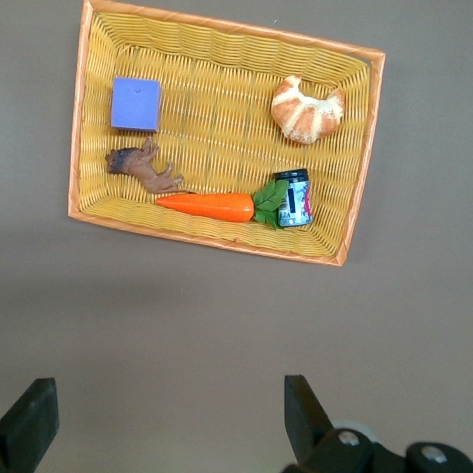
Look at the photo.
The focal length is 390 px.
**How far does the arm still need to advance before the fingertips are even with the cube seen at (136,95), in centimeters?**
~36.5 centimeters

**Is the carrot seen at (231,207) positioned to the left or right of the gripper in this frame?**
right

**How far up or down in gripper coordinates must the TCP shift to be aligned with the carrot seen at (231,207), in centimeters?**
6.2 centimeters up

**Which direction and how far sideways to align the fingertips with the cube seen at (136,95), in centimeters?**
6.5 centimeters left

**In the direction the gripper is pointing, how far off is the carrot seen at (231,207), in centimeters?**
~39.7 centimeters

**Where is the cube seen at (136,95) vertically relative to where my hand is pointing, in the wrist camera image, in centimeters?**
20.9 centimeters up

